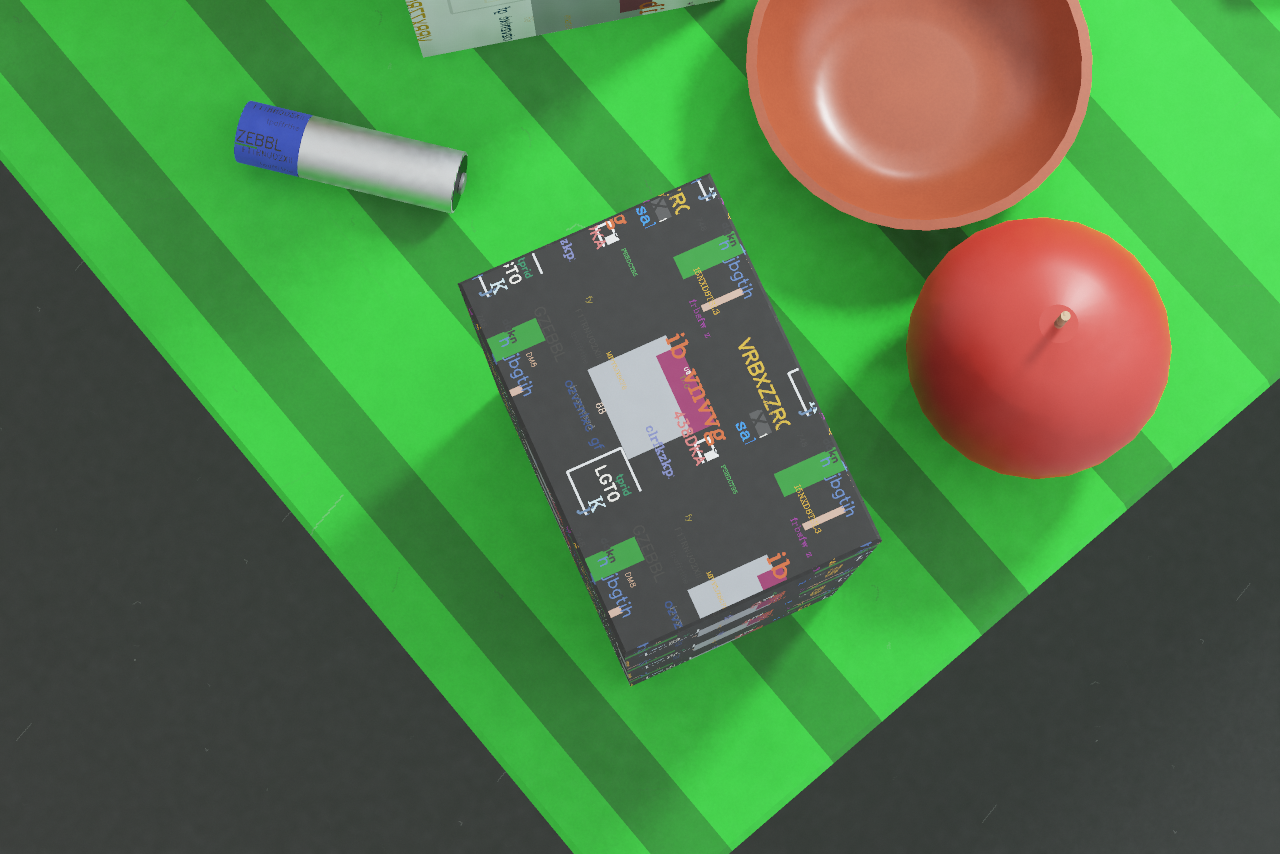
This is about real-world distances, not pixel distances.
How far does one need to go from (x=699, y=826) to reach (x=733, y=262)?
0.19m

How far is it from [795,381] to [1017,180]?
0.16m

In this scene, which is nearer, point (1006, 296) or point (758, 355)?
point (758, 355)

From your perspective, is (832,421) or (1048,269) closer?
(1048,269)

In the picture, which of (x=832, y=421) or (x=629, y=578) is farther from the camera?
(x=832, y=421)

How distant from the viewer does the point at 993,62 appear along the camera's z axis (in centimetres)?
67.5

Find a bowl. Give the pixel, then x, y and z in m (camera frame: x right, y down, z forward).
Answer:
(920, 101), at (0.082, -0.095, 0.673)

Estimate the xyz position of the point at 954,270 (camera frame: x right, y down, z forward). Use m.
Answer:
(0.084, -0.042, 0.617)

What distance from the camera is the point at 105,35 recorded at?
26.84 inches

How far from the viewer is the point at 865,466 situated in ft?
2.17

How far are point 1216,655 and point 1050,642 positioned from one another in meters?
0.09

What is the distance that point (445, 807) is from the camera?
4.117 ft

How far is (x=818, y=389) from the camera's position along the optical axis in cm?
66.4

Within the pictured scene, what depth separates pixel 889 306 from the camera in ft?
2.19

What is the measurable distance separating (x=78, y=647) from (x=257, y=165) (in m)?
0.67

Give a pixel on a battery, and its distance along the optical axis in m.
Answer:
[350, 156], 0.657 m

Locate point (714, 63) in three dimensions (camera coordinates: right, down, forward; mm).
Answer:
(22, -107, 679)

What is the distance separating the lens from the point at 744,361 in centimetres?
51.9

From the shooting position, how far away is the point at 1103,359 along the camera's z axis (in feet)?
1.97
